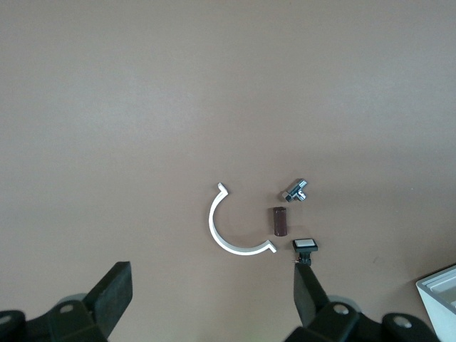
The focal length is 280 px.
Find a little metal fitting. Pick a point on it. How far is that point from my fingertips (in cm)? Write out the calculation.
Where the fingertips would meet: at (212, 278), depth ≈ 16.4 cm
Little metal fitting: at (293, 192), depth ≈ 60.5 cm
Ahead = object depth - fingertip depth = 60.5 - 16.4 = 44.1 cm
Right of the fingertips ≈ 15.0 cm
Down from the fingertips ≈ -2.1 cm
Distance = sqrt(ahead^2 + right^2 + down^2) = sqrt(44.1^2 + 15.0^2 + (-2.1)^2) = 46.6 cm
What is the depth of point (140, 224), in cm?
63.6
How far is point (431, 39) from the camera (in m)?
0.570
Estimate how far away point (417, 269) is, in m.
0.653
